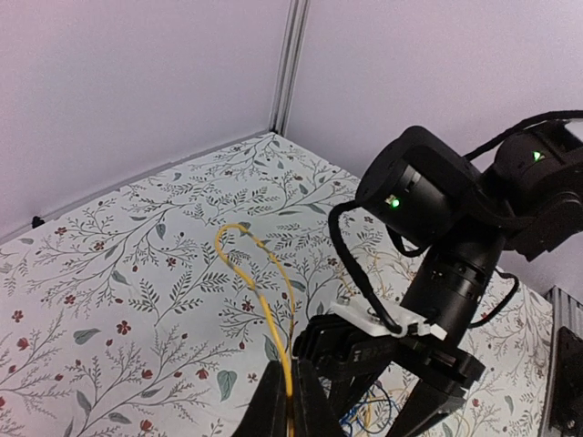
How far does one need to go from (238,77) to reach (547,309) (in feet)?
2.427

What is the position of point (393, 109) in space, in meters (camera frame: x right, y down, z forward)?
(0.204, -0.204, 0.560)

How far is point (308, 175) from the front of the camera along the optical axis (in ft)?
1.909

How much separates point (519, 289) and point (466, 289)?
1.283ft

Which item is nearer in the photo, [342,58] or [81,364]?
[81,364]

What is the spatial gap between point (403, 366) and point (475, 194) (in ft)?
0.388

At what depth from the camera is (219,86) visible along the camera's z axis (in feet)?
1.819

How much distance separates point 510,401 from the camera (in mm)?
272

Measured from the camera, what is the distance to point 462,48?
423 millimetres

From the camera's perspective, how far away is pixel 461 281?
184 mm

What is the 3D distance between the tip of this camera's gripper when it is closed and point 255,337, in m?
0.237

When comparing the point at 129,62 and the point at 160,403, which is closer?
the point at 160,403

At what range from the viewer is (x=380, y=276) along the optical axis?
41.3 centimetres

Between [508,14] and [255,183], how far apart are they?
0.529 meters

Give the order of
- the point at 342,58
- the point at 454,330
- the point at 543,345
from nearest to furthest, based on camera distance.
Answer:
the point at 454,330 → the point at 543,345 → the point at 342,58

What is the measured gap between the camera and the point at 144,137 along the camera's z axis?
48.3 cm

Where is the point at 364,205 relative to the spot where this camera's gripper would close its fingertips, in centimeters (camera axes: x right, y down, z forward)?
(4.9, -5.8, 10.4)

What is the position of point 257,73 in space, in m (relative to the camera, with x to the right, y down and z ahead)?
(-0.066, -0.298, 0.610)

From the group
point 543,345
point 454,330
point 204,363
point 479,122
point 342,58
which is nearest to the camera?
point 454,330

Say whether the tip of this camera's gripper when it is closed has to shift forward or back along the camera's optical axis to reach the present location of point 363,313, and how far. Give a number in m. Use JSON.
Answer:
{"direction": "forward", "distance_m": 0.062}

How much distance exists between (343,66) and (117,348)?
0.620 meters

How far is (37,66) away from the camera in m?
0.278

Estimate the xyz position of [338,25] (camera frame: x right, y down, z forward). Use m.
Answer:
(0.102, -0.385, 0.550)

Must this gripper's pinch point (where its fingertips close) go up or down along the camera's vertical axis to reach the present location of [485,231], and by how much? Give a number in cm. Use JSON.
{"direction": "up", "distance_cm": 4.0}

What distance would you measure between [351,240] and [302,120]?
366 millimetres

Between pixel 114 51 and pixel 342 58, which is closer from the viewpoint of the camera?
pixel 114 51

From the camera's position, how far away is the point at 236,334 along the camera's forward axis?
31.2 cm
